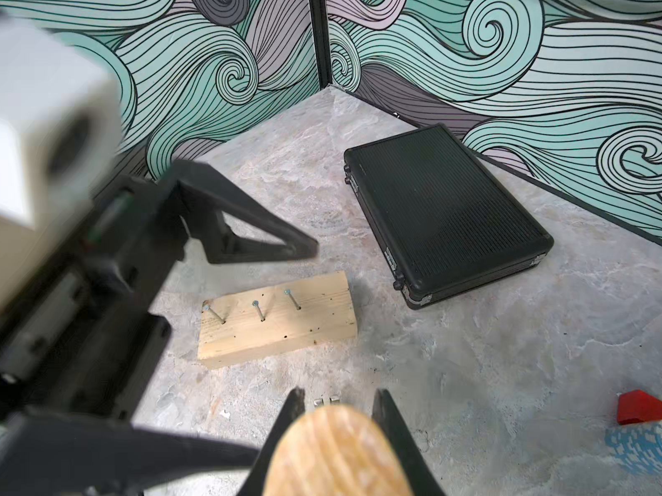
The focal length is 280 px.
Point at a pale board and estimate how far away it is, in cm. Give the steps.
Pixel: (242, 340)
Edges: (199, 336), (351, 302)
Apparent span = √((351 - 199)² + (336 - 302)²) = 156 px
True span ≈ 20.3 cm
Depth = focal length × true span / apparent span = 280 × 20.3 / 156 = 36.4 cm
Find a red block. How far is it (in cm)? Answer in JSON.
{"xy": [641, 407], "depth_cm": 29.8}
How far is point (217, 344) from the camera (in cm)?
35.6
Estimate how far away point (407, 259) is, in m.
0.378
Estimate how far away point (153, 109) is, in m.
0.604
